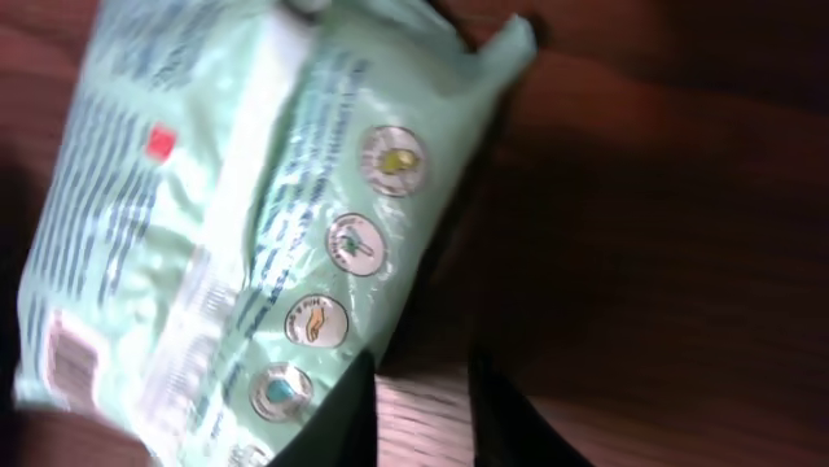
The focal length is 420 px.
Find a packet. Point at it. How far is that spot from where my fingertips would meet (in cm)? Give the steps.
Where the fingertips would meet: at (409, 386), depth: about 9.5 cm
Packet: at (220, 221), depth: about 8.3 cm
Ahead = object depth - fingertip depth = 8.3 - 9.5 = -1.2 cm
Right of the fingertips: about -3.8 cm
Down from the fingertips: about -3.7 cm
Total distance = sqrt(ahead^2 + right^2 + down^2) = sqrt((-1.2)^2 + (-3.8)^2 + (-3.7)^2) = 5.4 cm
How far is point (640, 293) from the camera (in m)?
0.09
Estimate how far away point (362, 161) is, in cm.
7.8
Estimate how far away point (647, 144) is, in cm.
8.3
